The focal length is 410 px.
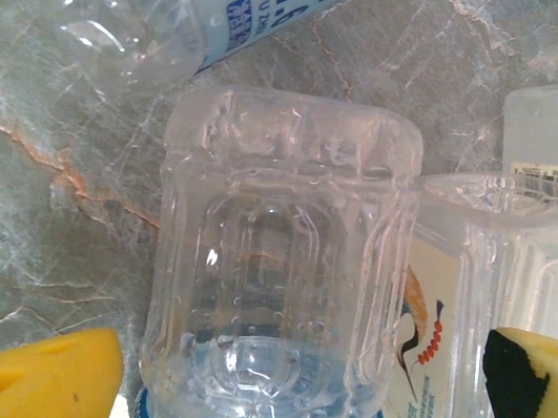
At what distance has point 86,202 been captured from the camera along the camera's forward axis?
0.385 ft

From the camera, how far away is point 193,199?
0.126 m

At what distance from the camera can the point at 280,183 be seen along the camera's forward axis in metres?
0.132

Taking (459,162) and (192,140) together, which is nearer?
(192,140)

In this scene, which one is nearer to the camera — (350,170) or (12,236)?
(12,236)

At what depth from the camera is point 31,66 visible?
0.107 m

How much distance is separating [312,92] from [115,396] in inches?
4.03

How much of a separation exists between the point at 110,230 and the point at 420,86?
0.116 m

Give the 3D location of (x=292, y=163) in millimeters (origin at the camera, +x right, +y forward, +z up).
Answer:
(5, 135, 15)

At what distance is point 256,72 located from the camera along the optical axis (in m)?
0.127

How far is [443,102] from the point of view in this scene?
0.501 ft

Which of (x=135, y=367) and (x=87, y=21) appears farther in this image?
(x=135, y=367)

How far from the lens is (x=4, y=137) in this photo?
10.8cm

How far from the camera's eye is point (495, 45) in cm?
15.6

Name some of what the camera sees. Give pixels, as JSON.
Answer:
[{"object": "clear ribbed bottle", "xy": [279, 260]}, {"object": "bird label", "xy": [432, 310]}]

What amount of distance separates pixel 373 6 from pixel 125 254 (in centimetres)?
11.3

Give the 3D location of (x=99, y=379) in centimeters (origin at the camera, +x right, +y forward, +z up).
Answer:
(-3.8, 9.0, -3.6)

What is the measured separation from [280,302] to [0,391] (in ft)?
0.243
